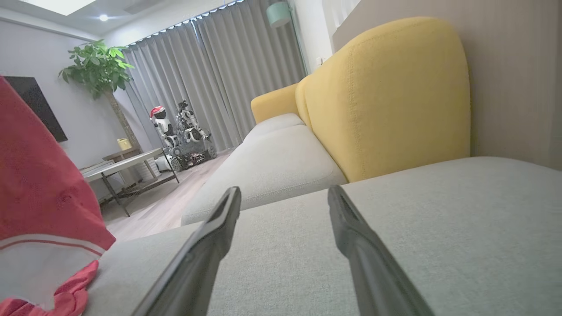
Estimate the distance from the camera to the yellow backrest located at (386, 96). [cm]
49 centimetres
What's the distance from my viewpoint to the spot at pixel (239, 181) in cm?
75 centimetres
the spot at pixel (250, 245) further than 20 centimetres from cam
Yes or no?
yes
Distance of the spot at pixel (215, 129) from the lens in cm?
379 centimetres
